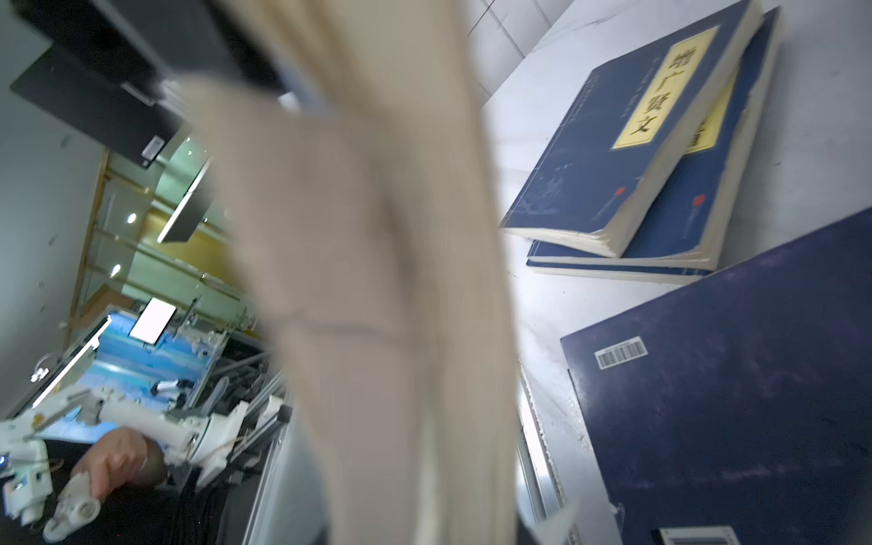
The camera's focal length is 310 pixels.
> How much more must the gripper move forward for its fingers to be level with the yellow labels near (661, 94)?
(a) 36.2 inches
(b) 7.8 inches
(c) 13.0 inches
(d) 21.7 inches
b
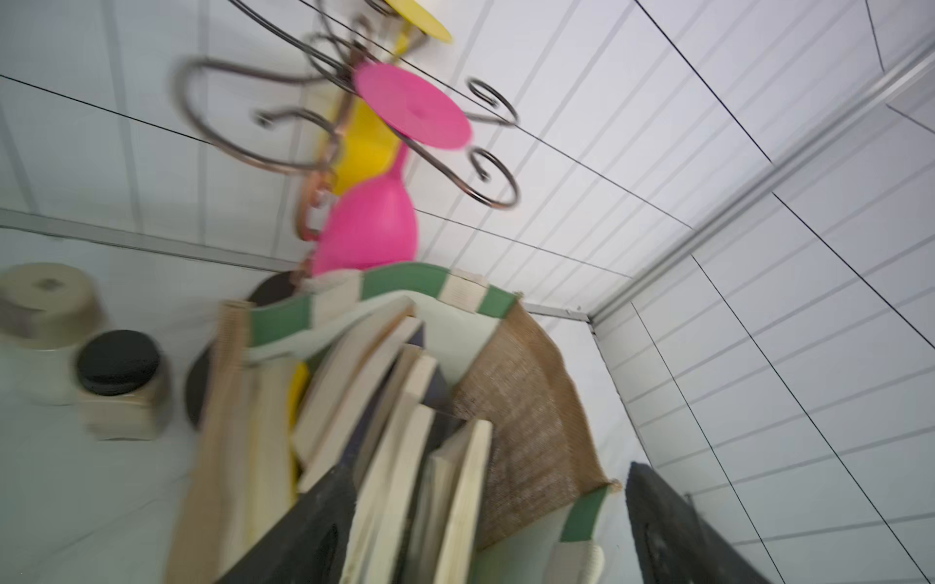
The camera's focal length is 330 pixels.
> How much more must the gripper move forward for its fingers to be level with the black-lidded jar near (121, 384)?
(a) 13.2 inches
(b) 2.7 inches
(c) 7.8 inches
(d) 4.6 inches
d
